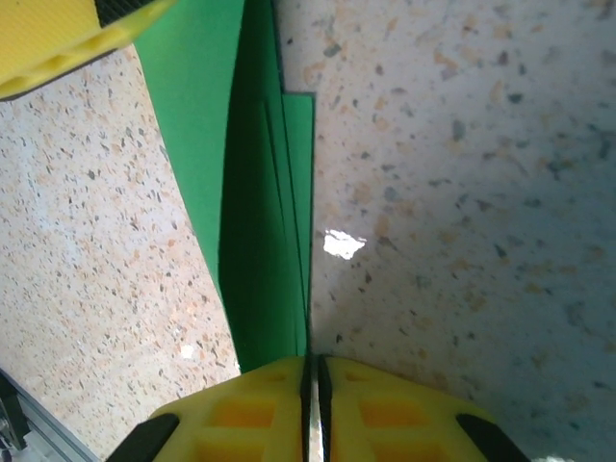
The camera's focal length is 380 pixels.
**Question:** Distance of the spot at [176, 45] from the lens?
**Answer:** 8.4 cm

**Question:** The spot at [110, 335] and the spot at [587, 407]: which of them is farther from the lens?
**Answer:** the spot at [110, 335]

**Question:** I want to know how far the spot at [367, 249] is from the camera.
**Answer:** 7.6 cm

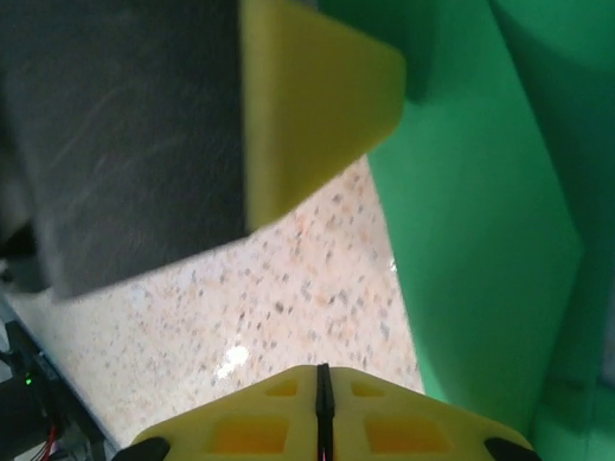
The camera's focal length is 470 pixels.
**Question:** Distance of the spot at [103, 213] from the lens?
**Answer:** 6.6 cm

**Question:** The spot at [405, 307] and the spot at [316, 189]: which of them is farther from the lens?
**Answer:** the spot at [405, 307]

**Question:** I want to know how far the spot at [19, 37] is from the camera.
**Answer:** 5.5 cm

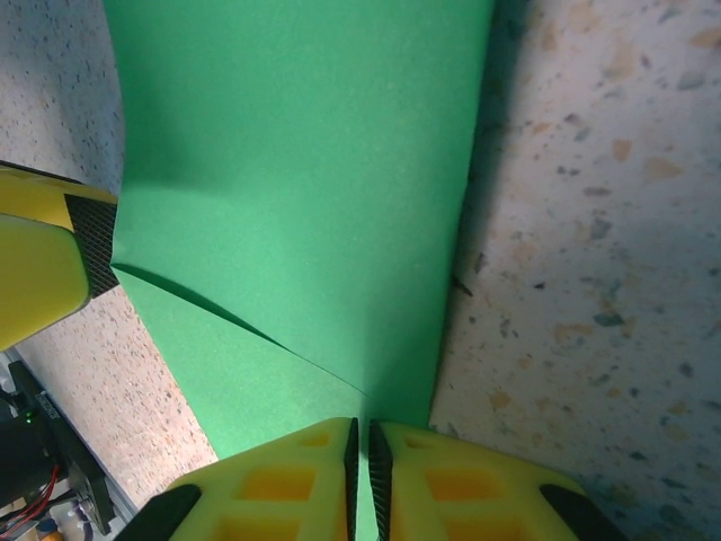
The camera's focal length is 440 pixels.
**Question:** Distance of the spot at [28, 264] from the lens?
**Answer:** 7.5 cm

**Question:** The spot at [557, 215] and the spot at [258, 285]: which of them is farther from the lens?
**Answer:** the spot at [258, 285]

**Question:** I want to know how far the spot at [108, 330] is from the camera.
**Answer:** 20.1 cm

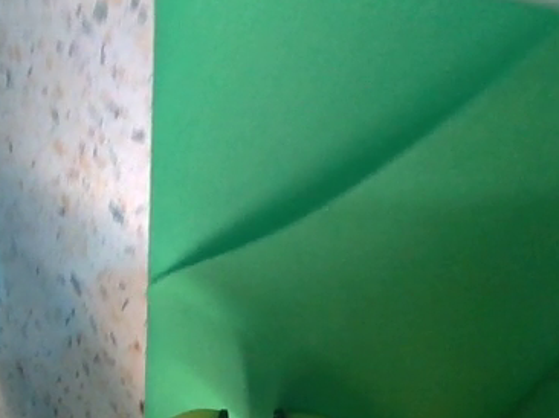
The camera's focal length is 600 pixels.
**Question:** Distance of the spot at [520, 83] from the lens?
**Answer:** 5.5 cm

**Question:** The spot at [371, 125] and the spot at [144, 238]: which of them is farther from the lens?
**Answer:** the spot at [144, 238]

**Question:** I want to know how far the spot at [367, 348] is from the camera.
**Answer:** 7.4 cm

